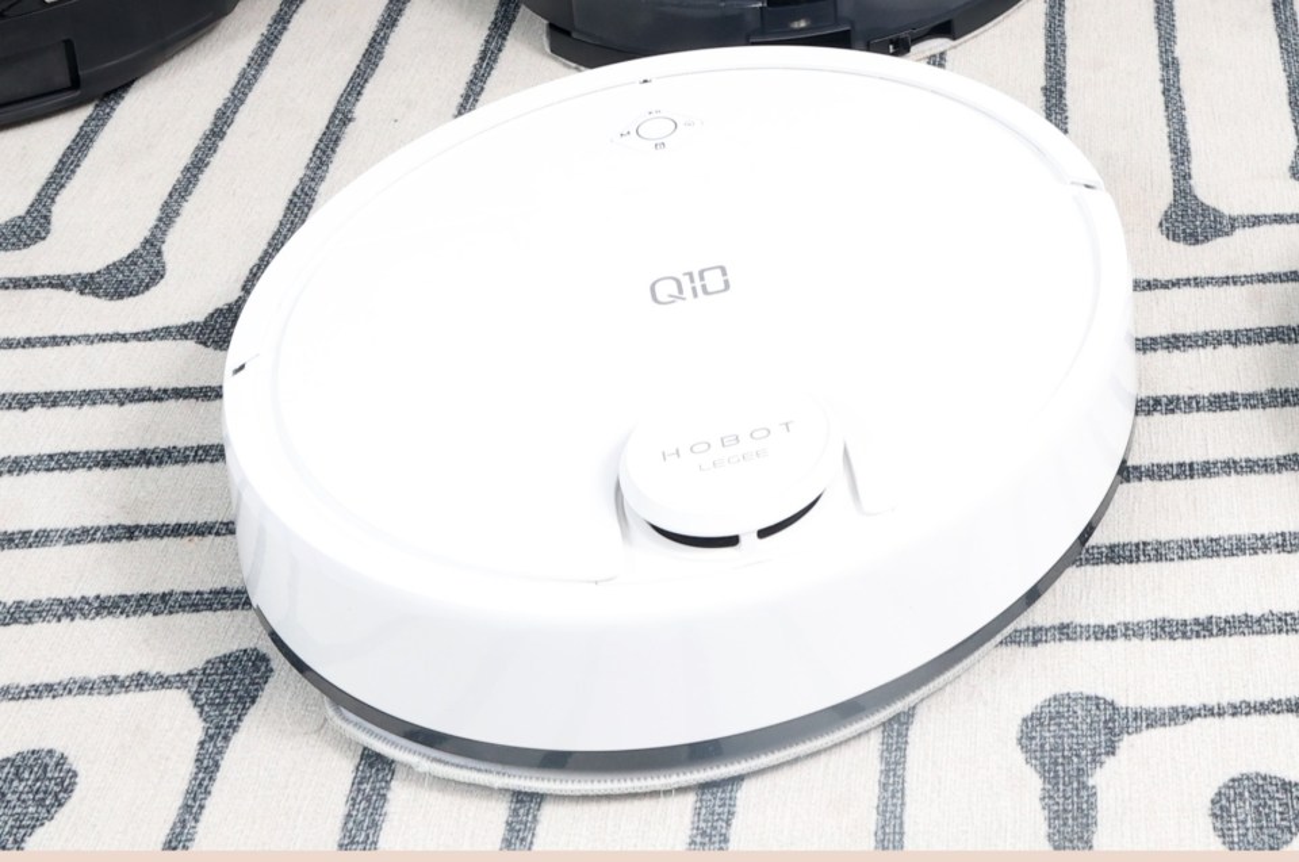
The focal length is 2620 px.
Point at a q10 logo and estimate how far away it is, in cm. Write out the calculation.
Position in the image: (690, 286)
Opposite edges: (650, 294), (730, 278)
Size in the image = √((730 − 650)² + (294 − 278)²) = 82 px
Real size ≈ 3.1 cm
Depth = focal length × real size ÷ size in the image = 2620 × 3.1 ÷ 82 = 99.0 cm
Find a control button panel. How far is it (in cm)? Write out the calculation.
Position in the image: (658, 131)
Opposite edges: (613, 137), (700, 123)
Size in the image = √((700 − 613)² + (137 − 123)²) = 88 px
Real size ≈ 3.6 cm
Depth = focal length × real size ÷ size in the image = 2620 × 3.6 ÷ 88 = 107.2 cm
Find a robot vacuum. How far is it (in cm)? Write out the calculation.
Position in the image: (678, 413)
Opposite edges: (245, 562), (1125, 257)
Size in the image = √((1125 − 245)² + (562 − 257)²) = 931 px
Real size ≈ 33.9 cm
Depth = focal length × real size ÷ size in the image = 2620 × 33.9 ÷ 931 = 95.4 cm
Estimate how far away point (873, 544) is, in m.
0.90
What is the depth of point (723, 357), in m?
0.97
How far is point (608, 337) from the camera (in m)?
0.98
